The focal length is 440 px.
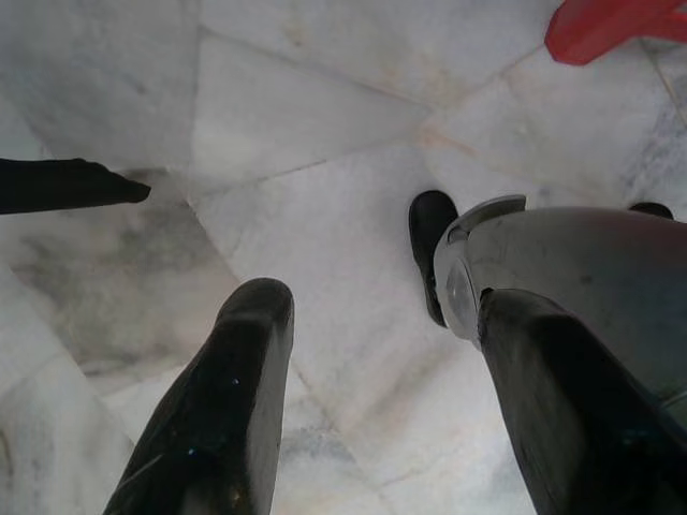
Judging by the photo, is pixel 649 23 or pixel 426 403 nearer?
pixel 649 23

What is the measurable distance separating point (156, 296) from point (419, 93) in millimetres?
502

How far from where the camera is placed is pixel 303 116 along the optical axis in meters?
0.620

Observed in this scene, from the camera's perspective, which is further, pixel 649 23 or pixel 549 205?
pixel 549 205

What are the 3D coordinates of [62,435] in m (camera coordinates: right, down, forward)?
(-0.496, 0.308, 0.755)

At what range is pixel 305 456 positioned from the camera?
2.310 ft

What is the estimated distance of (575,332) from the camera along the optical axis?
2.96 inches

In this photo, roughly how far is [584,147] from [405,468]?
0.542 meters

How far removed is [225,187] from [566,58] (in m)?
0.496

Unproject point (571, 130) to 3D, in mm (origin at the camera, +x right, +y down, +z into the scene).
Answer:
(302, -173, 588)

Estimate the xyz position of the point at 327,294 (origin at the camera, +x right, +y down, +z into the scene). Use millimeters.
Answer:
(-30, 55, 657)

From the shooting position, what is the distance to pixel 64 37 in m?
0.645

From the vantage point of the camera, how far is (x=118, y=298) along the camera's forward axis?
2.290 feet

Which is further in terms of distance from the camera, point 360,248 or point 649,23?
point 360,248

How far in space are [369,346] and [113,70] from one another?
56.2 centimetres

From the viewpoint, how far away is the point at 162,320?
695mm

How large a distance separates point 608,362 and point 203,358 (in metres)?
0.063

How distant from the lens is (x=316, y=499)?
714 millimetres

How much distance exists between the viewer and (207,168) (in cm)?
64.9

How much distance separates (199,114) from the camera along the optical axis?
63.7 cm

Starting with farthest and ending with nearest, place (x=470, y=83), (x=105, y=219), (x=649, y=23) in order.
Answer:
(x=105, y=219) → (x=470, y=83) → (x=649, y=23)

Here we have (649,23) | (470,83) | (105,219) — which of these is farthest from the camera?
(105,219)

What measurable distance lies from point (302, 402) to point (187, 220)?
33.5 centimetres
